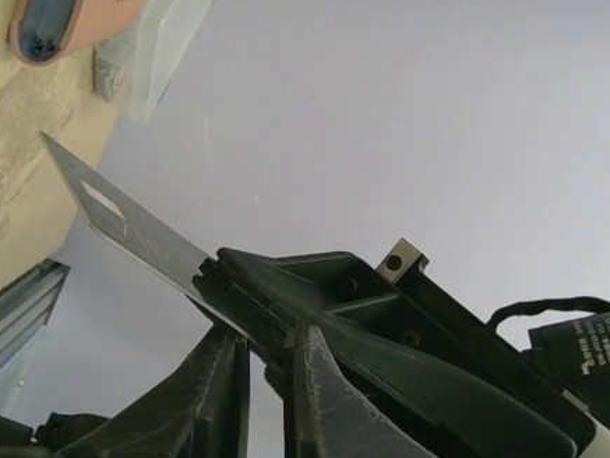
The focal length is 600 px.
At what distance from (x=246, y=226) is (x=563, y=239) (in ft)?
1.233

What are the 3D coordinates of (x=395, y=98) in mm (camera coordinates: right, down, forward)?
(101, -146, 675)

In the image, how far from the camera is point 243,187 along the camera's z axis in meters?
0.673

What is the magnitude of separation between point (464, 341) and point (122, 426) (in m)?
0.156

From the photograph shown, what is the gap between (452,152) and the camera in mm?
690

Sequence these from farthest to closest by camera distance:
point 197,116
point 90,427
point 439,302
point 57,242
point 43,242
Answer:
point 197,116 > point 57,242 > point 43,242 > point 90,427 > point 439,302

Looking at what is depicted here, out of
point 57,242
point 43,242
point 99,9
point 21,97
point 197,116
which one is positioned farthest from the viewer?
point 197,116

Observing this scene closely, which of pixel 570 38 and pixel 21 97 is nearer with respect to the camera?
pixel 21 97

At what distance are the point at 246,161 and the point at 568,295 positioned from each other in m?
0.420

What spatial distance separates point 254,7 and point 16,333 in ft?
1.342

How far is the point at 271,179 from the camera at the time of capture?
674mm

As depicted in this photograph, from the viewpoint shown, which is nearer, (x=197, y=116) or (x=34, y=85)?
(x=34, y=85)

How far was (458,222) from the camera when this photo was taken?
703mm

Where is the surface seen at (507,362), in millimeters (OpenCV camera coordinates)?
(69, 45, 205)

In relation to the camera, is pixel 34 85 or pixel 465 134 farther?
pixel 465 134

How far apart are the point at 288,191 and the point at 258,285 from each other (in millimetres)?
517

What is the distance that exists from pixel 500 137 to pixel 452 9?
0.153 meters

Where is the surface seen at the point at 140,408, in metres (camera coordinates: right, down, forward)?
(-0.025, 0.027, 0.089)

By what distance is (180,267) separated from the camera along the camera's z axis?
161 millimetres

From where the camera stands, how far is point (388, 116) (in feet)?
2.220

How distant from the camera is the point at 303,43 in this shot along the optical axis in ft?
2.149

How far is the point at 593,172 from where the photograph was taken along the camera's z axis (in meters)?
0.710

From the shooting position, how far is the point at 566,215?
714 millimetres
